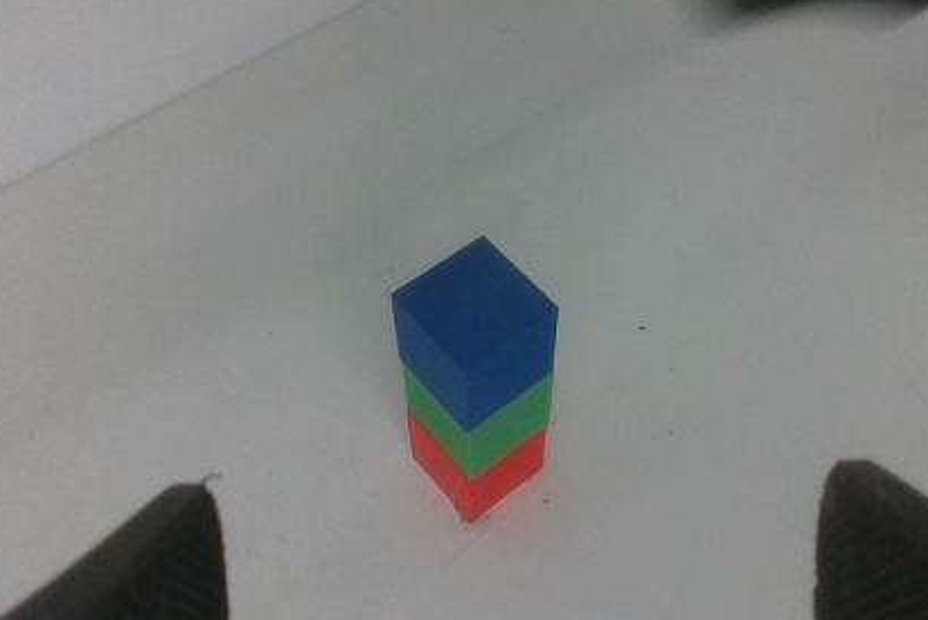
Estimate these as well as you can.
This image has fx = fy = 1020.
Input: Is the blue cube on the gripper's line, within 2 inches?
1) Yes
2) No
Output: 2)
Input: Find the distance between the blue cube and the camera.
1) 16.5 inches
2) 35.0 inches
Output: 1)
